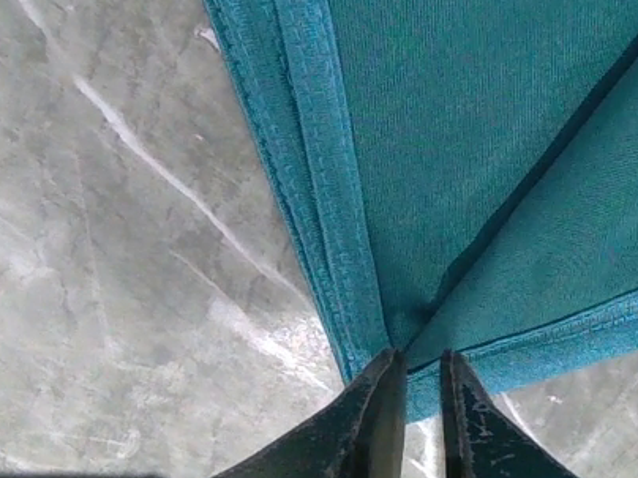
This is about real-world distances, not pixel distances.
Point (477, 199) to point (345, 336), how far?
4.2 centimetres.
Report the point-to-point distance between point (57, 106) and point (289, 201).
4.2 centimetres.
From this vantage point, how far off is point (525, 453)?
8.4 centimetres.
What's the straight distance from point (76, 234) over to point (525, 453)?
9.4 centimetres.
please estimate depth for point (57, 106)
12.7 centimetres.
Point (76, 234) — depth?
13.8 centimetres.
